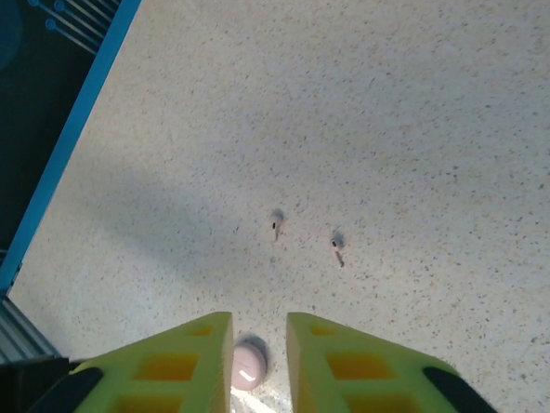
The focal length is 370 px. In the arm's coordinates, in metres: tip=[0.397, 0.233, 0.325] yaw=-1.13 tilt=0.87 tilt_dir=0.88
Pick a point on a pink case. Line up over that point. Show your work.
Pink case: at (250, 369)
Spot straight below the gripper: (399, 312)
Offset right in the picture: about -0.168 m
Offset up in the picture: about -0.061 m
Picture right, in the arm's axes = (cos(yaw), sin(yaw)) = (cos(-1.13), sin(-1.13)) = (0.427, -0.904)
Picture up, in the arm's axes = (-sin(yaw), cos(yaw)) = (0.904, 0.427)
Move = offset right * picture right + offset up * picture up = -0.168 * (0.427, -0.904) + (-0.061) * (0.904, 0.427) = (-0.127, 0.126) m
Target = tip + move = (0.397, 0.233) + (-0.127, 0.126) = (0.270, 0.359) m
Distance to move = sqrt((-0.127)^2 + 0.126^2) = 0.179 m
Lined up before moving (within 0.02 m)? 0.179 >= 0.02, so no
